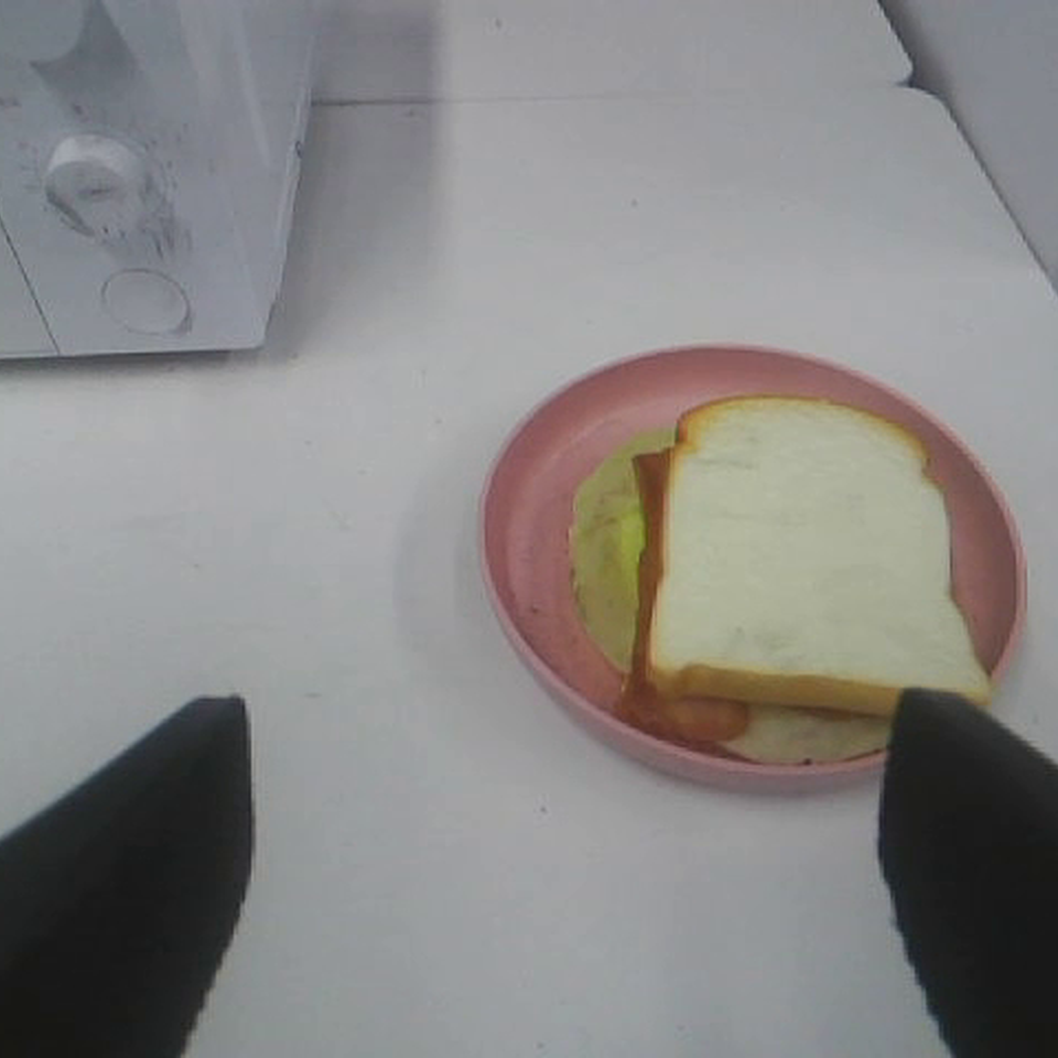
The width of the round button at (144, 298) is 3 centimetres.
